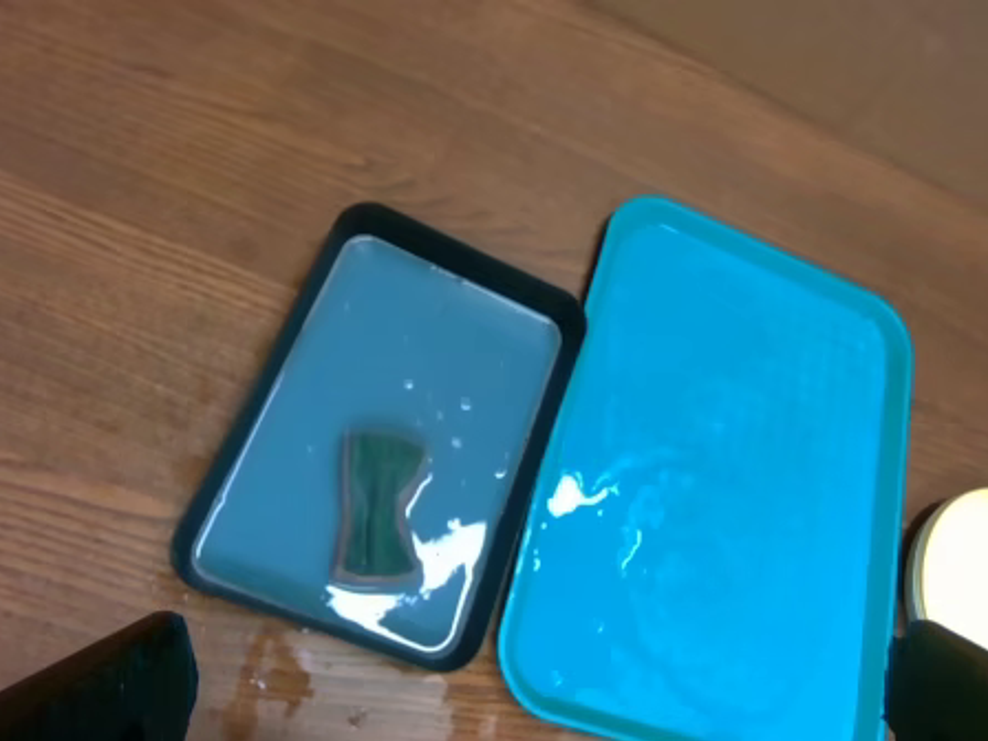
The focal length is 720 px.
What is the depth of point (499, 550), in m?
0.475
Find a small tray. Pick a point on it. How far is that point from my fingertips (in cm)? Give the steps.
Where the fingertips would meet: at (536, 654), depth ≈ 9.5 cm
Small tray: at (351, 525), depth ≈ 45.3 cm
Ahead = object depth - fingertip depth = 45.3 - 9.5 = 35.8 cm
Right of the fingertips ≈ -12.0 cm
Down from the fingertips ≈ 4.6 cm
Distance = √(ahead² + right² + down²) = √(35.8² + (-12.0)² + 4.6²) = 38.0 cm
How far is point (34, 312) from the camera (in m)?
0.432
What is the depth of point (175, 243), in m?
0.471
